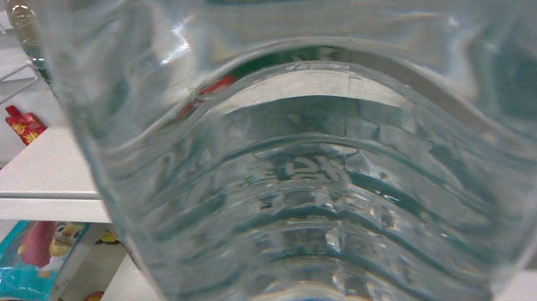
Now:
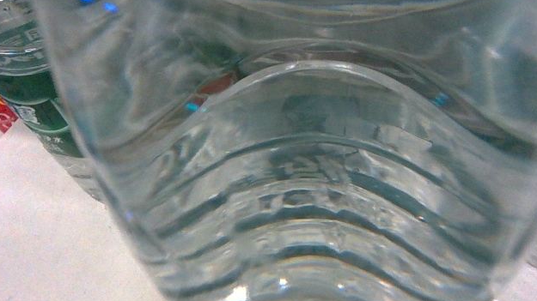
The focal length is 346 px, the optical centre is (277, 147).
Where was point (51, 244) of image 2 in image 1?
[66, 164]
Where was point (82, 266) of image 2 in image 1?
[79, 169]
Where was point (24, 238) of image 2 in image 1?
[54, 164]
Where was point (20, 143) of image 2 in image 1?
[56, 131]
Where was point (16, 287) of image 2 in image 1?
[49, 180]
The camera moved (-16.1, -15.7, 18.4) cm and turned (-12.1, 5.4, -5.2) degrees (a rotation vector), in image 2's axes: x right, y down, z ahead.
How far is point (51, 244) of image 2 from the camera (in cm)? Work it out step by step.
In image 1: (66, 164)
Lens distortion: small
Without the rotation = (66, 164) rotated by (12.1, -5.4, 5.2) degrees = (16, 67)
Shift in y = 67 - 244 = -177 px
Pixels from centre = 67 - 147 = -80 px
Depth = (focal length * move down - pixels from centre * move ahead) / shift = (346 * (-15.7) - (-80) * 18.4) / (-177) = (-5432.2 - (-1472)) / (-177) = -3960.2 / (-177) = 22.4 cm
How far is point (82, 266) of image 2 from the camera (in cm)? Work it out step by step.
In image 1: (79, 169)
Lens distortion: small
Without the rotation = (79, 169) rotated by (12.1, -5.4, 5.2) degrees = (32, 73)
Shift in y = 73 - 266 = -193 px
Pixels from centre = 73 - 147 = -74 px
Depth = (focal length * move down - pixels from centre * move ahead) / shift = (346 * (-15.7) - (-74) * 18.4) / (-193) = (-5432.2 - (-1361.6)) / (-193) = -4070.6 / (-193) = 21.1 cm
